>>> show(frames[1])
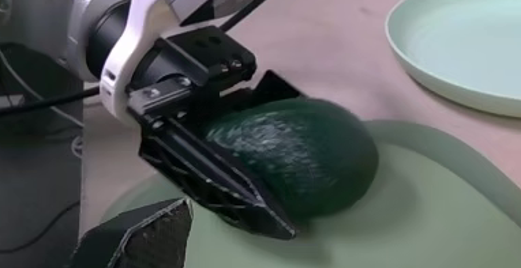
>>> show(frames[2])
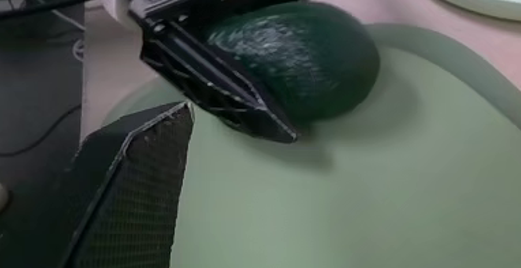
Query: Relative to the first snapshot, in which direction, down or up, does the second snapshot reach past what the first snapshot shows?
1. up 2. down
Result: 2
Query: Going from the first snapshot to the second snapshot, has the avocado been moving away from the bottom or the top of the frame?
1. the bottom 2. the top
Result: 1
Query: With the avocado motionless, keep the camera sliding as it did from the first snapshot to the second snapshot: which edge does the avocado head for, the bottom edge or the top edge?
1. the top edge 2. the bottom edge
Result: 1
